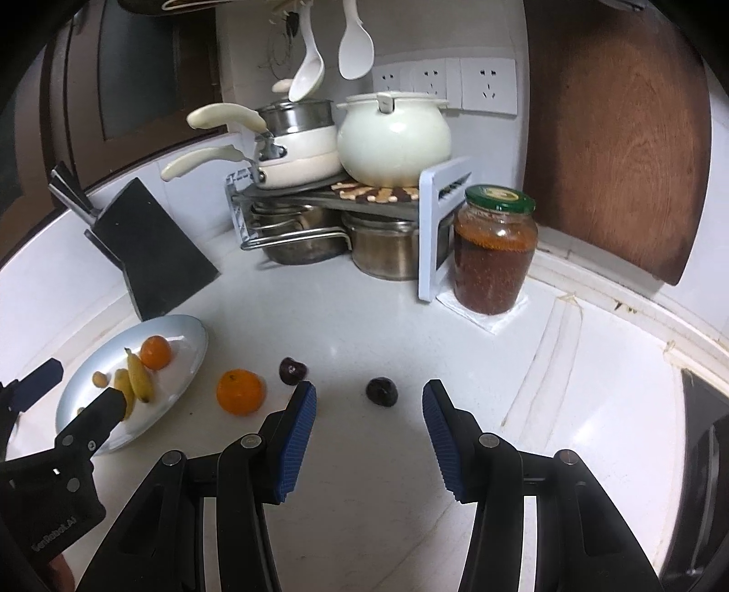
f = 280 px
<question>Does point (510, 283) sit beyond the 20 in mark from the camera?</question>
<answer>No.</answer>
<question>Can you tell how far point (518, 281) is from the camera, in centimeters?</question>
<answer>29.6 cm.</answer>
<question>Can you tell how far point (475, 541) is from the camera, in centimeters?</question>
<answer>4.3 cm.</answer>
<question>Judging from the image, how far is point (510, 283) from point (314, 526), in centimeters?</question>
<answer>31.2 cm.</answer>
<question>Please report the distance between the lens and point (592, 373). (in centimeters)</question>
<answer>24.3 cm.</answer>
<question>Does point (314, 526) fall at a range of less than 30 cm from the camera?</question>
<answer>Yes.</answer>
